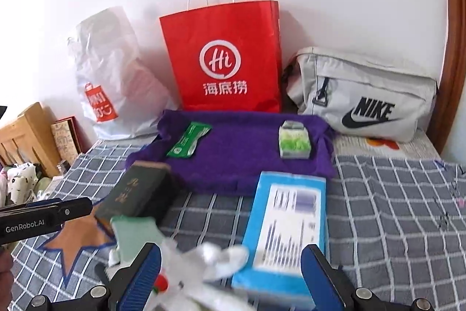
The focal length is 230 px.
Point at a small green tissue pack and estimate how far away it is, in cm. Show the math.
Position in the image: (295, 141)
Endpoints: (278, 140), (310, 140)
Size in the image = 310 - 278 = 32 px
Real size ≈ 5.9 cm
Depth = focal length * real size / size in the image = 230 * 5.9 / 32 = 42.4 cm
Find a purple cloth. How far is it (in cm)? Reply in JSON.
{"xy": [245, 154], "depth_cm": 41.6}
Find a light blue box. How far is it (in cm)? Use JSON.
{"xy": [285, 231], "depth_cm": 23.3}
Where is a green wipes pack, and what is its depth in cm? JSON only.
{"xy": [188, 141], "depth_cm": 46.1}
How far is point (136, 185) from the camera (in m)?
0.308
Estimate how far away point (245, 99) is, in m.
0.455
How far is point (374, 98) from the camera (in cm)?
36.0
